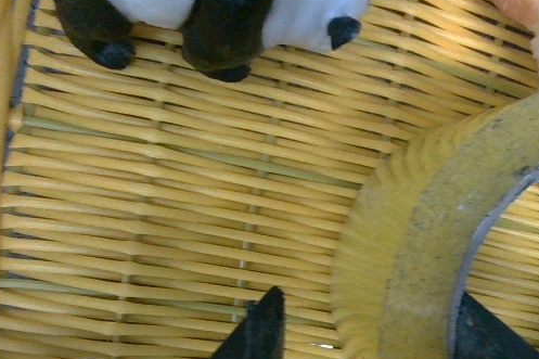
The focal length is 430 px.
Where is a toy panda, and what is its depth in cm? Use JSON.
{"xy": [235, 7], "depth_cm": 8.9}
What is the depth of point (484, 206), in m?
0.089
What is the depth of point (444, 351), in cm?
8.9
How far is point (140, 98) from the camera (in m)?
0.123
